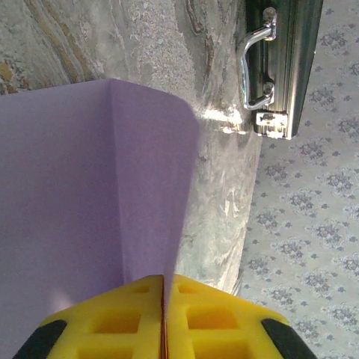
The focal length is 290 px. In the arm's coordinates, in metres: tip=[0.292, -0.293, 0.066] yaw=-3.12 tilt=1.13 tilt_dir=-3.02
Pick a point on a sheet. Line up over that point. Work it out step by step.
Sheet: pixel (28, 209)
Spot straight below the gripper: (50, 252)
Offset right in the image ≈ -0.007 m
Offset up in the image ≈ 0.021 m
Image right, in the arm's axes = (cos(yaw), sin(yaw)) = (cos(-3.12), sin(-3.12)) = (-1.000, -0.022)
Image up, in the arm's axes = (-sin(yaw), cos(yaw)) = (0.022, -1.000)
Move = offset right * image right + offset up * image up = -0.007 * (-1.000, -0.022) + 0.021 * (0.022, -1.000) = (0.007, -0.021) m
Target = tip + move = (0.292, -0.293) + (0.007, -0.021) = (0.299, -0.314) m
Distance to move = sqrt(0.007^2 + (-0.021)^2) = 0.022 m
Lined up to begin with (within 0.02 m)? 0.022 >= 0.02, so no
